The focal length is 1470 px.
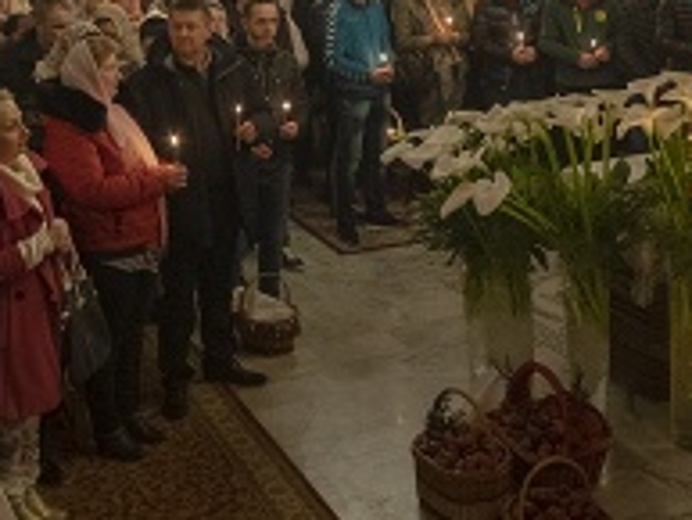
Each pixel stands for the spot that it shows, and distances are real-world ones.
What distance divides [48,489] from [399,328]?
2.35m

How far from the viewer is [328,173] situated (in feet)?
35.1

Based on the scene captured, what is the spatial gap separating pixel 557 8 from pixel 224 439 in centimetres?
478

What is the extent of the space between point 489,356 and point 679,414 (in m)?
0.82

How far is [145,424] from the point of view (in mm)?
6275

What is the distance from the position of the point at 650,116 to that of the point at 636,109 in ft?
0.86

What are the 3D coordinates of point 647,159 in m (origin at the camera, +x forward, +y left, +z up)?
(6.38, -1.33, 0.44)

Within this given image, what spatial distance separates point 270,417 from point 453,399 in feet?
4.13

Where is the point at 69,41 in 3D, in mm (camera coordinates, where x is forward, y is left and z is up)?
(6235, 1159, 927)

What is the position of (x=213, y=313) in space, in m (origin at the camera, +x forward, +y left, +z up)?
(6.89, 0.60, -0.24)

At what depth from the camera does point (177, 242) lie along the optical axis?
21.0 feet

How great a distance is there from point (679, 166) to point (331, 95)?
4.06 meters

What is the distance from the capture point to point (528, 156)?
20.1 feet

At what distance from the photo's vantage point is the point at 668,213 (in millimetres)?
5763

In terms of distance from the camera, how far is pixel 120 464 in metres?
6.07

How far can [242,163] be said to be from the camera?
6.99 metres

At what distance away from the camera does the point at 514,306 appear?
6.09m

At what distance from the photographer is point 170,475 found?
5.93 m
